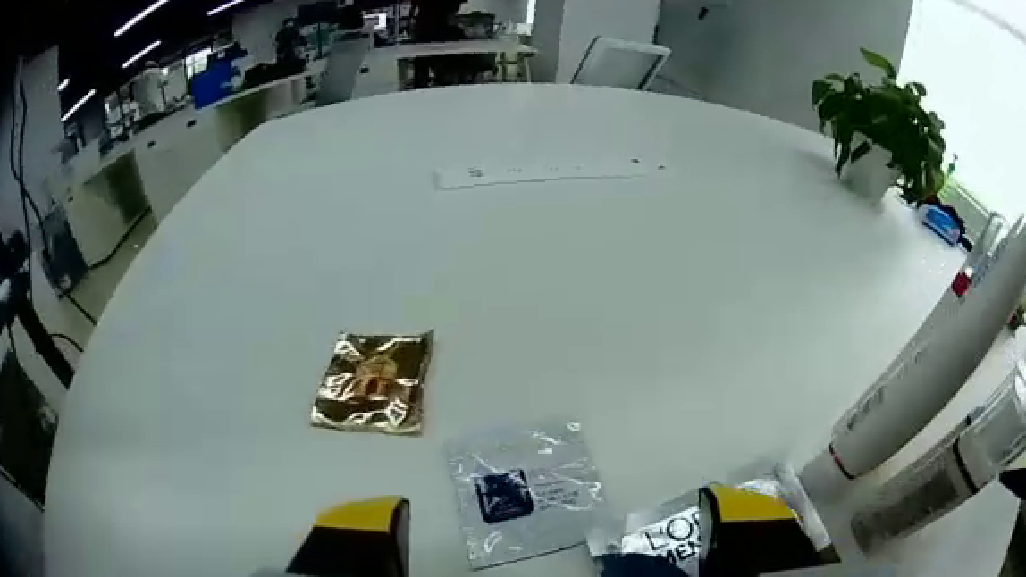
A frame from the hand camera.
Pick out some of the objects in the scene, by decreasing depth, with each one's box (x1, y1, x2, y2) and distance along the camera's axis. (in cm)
- office chair: [572, 36, 670, 91]; 91.2 cm
- white strip: [434, 157, 667, 189]; 36.9 cm
- gold foil packet: [311, 332, 433, 434]; 18.8 cm
- clear plastic packet: [447, 420, 604, 570]; 15.6 cm

